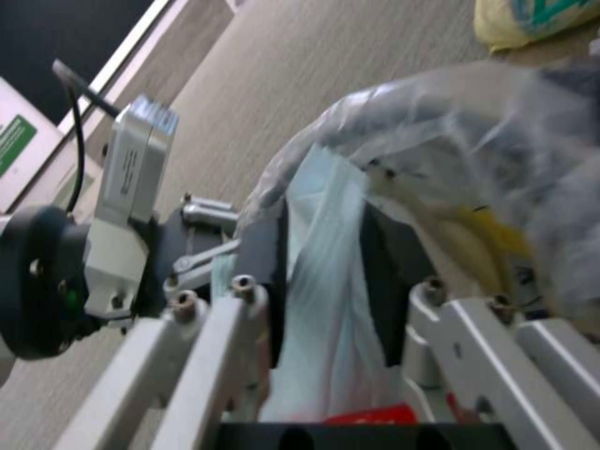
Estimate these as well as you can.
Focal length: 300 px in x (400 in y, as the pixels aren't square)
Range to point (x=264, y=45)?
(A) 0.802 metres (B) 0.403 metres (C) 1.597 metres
C
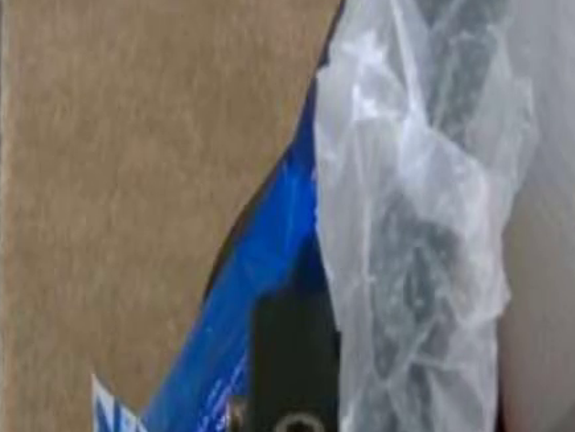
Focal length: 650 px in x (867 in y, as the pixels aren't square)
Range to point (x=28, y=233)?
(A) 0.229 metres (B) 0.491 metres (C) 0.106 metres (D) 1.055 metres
B
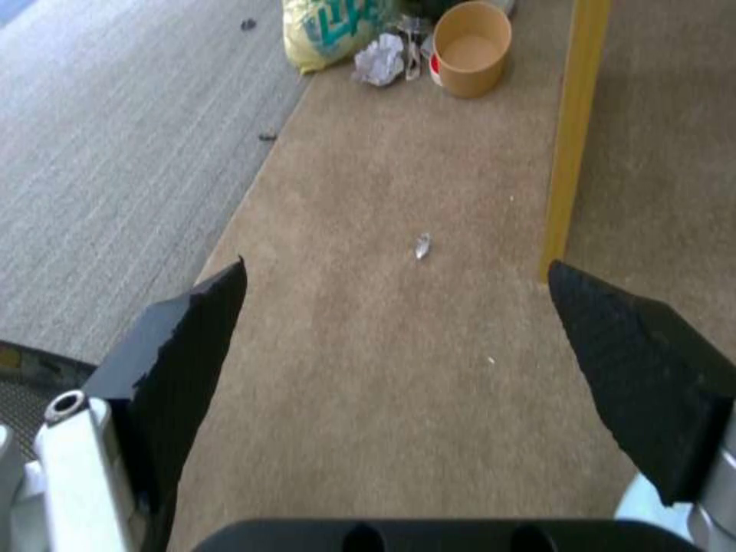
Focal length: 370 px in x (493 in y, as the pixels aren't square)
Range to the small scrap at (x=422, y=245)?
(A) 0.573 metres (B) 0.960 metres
A
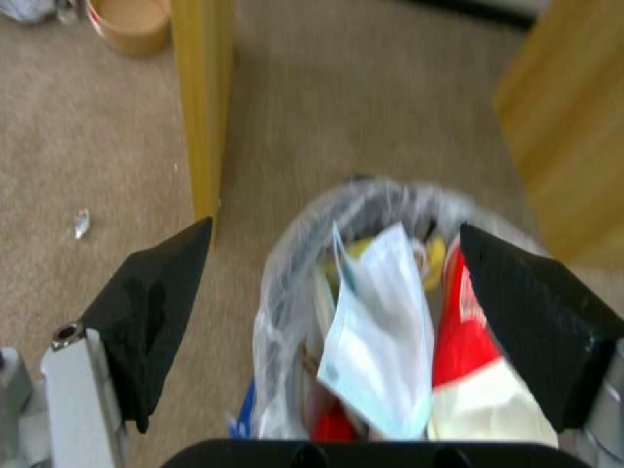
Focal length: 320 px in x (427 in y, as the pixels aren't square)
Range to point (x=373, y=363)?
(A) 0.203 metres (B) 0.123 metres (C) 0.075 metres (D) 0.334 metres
A
